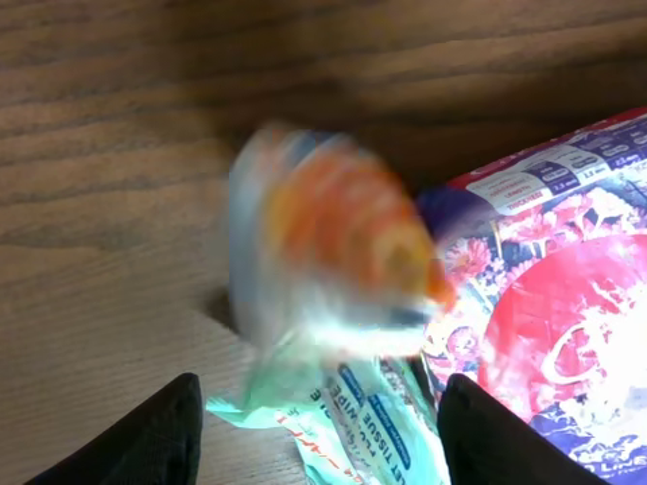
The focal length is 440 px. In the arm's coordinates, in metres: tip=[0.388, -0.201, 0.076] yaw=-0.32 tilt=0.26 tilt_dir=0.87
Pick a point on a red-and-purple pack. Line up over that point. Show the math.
Red-and-purple pack: at (612, 297)
Where the gripper would land: (298, 304)
Gap right in the image: about 0.089 m
Gap up in the image: about 0.012 m
Image right, in the arm's axes = (cos(yaw), sin(yaw)) = (cos(-0.32), sin(-0.32)) = (0.949, -0.315)
Image up, in the arm's axes = (-sin(yaw), cos(yaw)) = (0.315, 0.949)
Move = gap right * image right + gap up * image up = 0.089 * (0.949, -0.315) + 0.012 * (0.315, 0.949) = (0.088, -0.017) m
Goal = tip + move = (0.388, -0.201) + (0.088, -0.017) = (0.476, -0.218) m
Distance to move = sqrt(0.088^2 + (-0.017)^2) = 0.090 m
Already lined up (within 0.02 m)? 0.090 >= 0.02, so no
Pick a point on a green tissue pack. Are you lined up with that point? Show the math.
Green tissue pack: at (356, 425)
Where the gripper would land: (298, 304)
Gap right in the image: about 0.018 m
Gap up in the image: about -0.034 m
Image right, in the arm's axes = (cos(yaw), sin(yaw)) = (cos(-0.32), sin(-0.32)) = (0.949, -0.315)
Image up, in the arm's axes = (-sin(yaw), cos(yaw)) = (0.315, 0.949)
Move = gap right * image right + gap up * image up = 0.018 * (0.949, -0.315) + (-0.034) * (0.315, 0.949) = (0.006, -0.038) m
Goal = tip + move = (0.388, -0.201) + (0.006, -0.038) = (0.394, -0.239) m
Distance to move = sqrt(0.006^2 + (-0.038)^2) = 0.038 m
Lined up (within 0.02 m)? 0.038 >= 0.02, so no
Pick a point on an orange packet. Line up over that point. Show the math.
Orange packet: at (336, 236)
Where the gripper would land: (298, 304)
Gap right in the image: about 0.012 m
Gap up in the image: about 0.024 m
Image right, in the arm's axes = (cos(yaw), sin(yaw)) = (cos(-0.32), sin(-0.32)) = (0.949, -0.315)
Image up, in the arm's axes = (-sin(yaw), cos(yaw)) = (0.315, 0.949)
Move = gap right * image right + gap up * image up = 0.012 * (0.949, -0.315) + 0.024 * (0.315, 0.949) = (0.019, 0.019) m
Goal = tip + move = (0.388, -0.201) + (0.019, 0.019) = (0.407, -0.182) m
Distance to move = sqrt(0.019^2 + 0.019^2) = 0.027 m
Already lined up (within 0.02 m)? 0.027 >= 0.02, so no
